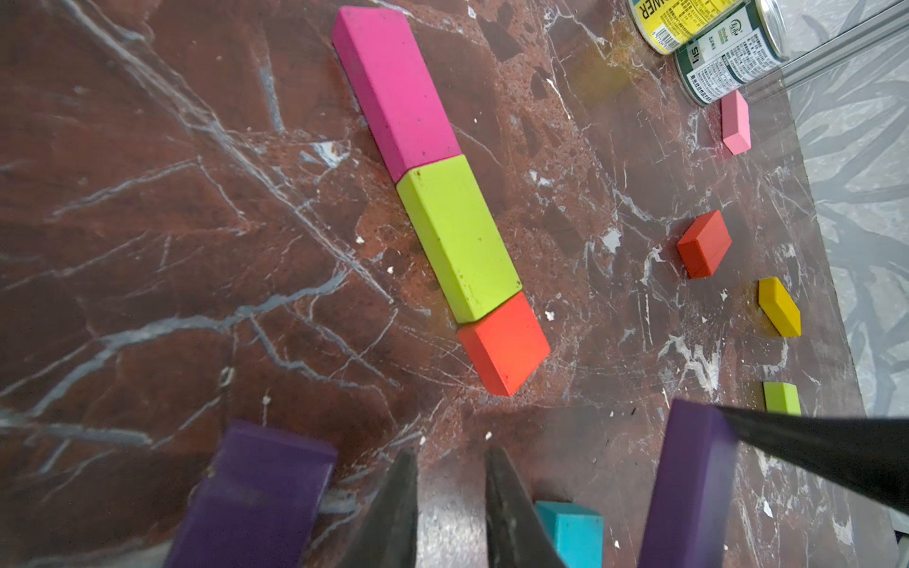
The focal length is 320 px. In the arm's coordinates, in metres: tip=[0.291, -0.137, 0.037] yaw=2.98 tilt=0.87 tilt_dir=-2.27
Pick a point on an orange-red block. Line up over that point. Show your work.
Orange-red block: at (504, 345)
Going straight down, the gripper lands at: (414, 445)
Gap right in the picture: about 0.031 m
Gap up in the picture: about 0.034 m
Picture right, in the arm's axes = (cos(yaw), sin(yaw)) = (cos(2.98), sin(2.98)) = (-0.987, 0.161)
Picture up, in the arm's axes = (-sin(yaw), cos(yaw)) = (-0.161, -0.987)
Move = gap right * picture right + gap up * picture up = 0.031 * (-0.987, 0.161) + 0.034 * (-0.161, -0.987) = (-0.036, -0.029) m
Goal = tip + move = (0.291, -0.137) + (-0.036, -0.029) = (0.255, -0.166) m
Length of the move = sqrt((-0.036)^2 + (-0.029)^2) = 0.046 m
Already lined up (within 0.02 m)? 0.046 >= 0.02, so no
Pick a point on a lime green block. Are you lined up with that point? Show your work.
Lime green block: at (457, 241)
Going straight down, the gripper lands at: (414, 445)
Gap right in the picture: about 0.009 m
Gap up in the picture: about 0.071 m
Picture right, in the arm's axes = (cos(yaw), sin(yaw)) = (cos(2.98), sin(2.98)) = (-0.987, 0.161)
Picture up, in the arm's axes = (-sin(yaw), cos(yaw)) = (-0.161, -0.987)
Move = gap right * picture right + gap up * picture up = 0.009 * (-0.987, 0.161) + 0.071 * (-0.161, -0.987) = (-0.020, -0.069) m
Goal = tip + move = (0.291, -0.137) + (-0.020, -0.069) = (0.271, -0.206) m
Length of the move = sqrt((-0.020)^2 + (-0.069)^2) = 0.072 m
Lined up (within 0.02 m)? 0.072 >= 0.02, so no
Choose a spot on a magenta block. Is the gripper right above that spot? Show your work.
Magenta block: at (394, 88)
Going straight down, the gripper lands at: (414, 445)
Gap right in the picture: about -0.020 m
Gap up in the picture: about 0.123 m
Picture right, in the arm's axes = (cos(yaw), sin(yaw)) = (cos(2.98), sin(2.98)) = (-0.987, 0.161)
Picture up, in the arm's axes = (-sin(yaw), cos(yaw)) = (-0.161, -0.987)
Move = gap right * picture right + gap up * picture up = -0.020 * (-0.987, 0.161) + 0.123 * (-0.161, -0.987) = (0.000, -0.125) m
Goal = tip + move = (0.291, -0.137) + (0.000, -0.125) = (0.291, -0.262) m
Length of the move = sqrt(0.000^2 + (-0.125)^2) = 0.125 m
Lined up (within 0.02 m)? 0.125 >= 0.02, so no
